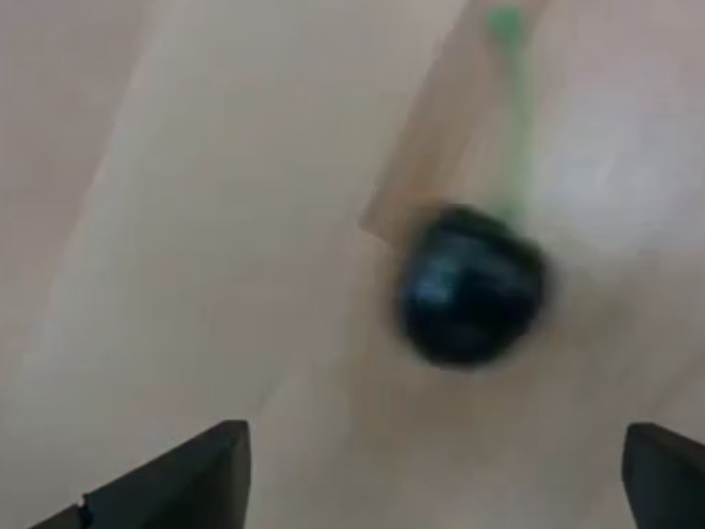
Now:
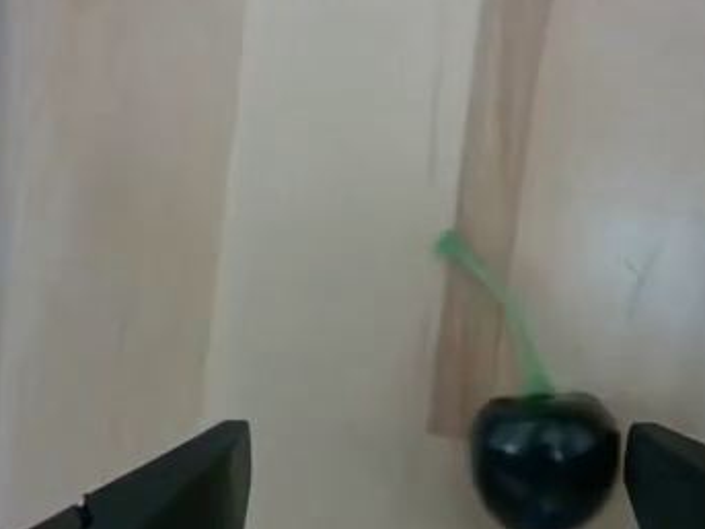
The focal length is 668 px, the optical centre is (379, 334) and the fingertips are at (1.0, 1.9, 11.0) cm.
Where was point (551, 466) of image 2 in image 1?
[478, 295]
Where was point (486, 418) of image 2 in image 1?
[428, 223]
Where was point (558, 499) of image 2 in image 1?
[475, 327]
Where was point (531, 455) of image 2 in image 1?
[460, 277]
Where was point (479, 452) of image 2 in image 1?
[410, 256]
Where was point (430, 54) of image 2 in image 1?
out of view
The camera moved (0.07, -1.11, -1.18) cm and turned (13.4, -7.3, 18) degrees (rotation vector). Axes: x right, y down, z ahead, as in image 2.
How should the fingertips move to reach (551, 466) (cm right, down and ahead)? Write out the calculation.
Same point in image 1: (478, 295)
Lens distortion: small
With the camera's turn undone = (478, 295) rotated by (-13.4, 7.3, -18) degrees = (575, 407)
Disparity in y = 407 - 466 = -59 px
Pixels from centre = 407 - 334 = 73 px
Depth = (focal length * move down - pixels from centre * move ahead) / disparity = (668 * (-1.11) - 73 * (-1.18)) / (-59) = (-741.48 - (-86.14)) / (-59) = -655.34 / (-59) = 11.1 cm
Right of the camera = (x - centre x) * depth / focal length = (551 - 379) * 11.1 / 668 = 2.9 cm
Down from the camera = (y - centre y) * depth / focal length = (466 - 334) * 11.1 / 668 = 2.2 cm
From the fingertips = (right, down, depth) - fingertips = (2.9, 2.2, 11.1) - (1.0, 1.9, 11.0) = (1.9, 0.3, 0.1) cm
Is that point where the fingertips would close? yes
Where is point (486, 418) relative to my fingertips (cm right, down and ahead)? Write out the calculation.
Same point in image 1: (428, 223)
Lens distortion: small
With the camera's turn undone = (428, 223) rotated by (-13.4, 7.3, -18) degrees = (500, 354)
Disparity in y = 354 - 418 = -64 px
Pixels from centre = 354 - 334 = 20 px
Depth = (focal length * move down - pixels from centre * move ahead) / disparity = (668 * (-1.11) - 20 * (-1.18)) / (-64) = (-741.48 - (-23.6)) / (-64) = -717.88 / (-64) = 11.2 cm
Right of the camera = (x - centre x) * depth / focal length = (486 - 379) * 11.2 / 668 = 1.8 cm
Down from the camera = (y - centre y) * depth / focal length = (418 - 334) * 11.2 / 668 = 1.4 cm
From the fingertips = (right, down, depth) - fingertips = (1.8, 1.4, 11.2) - (1.0, 1.9, 11.0) = (0.8, -0.5, 0.2) cm
Is that point where the fingertips would close? yes
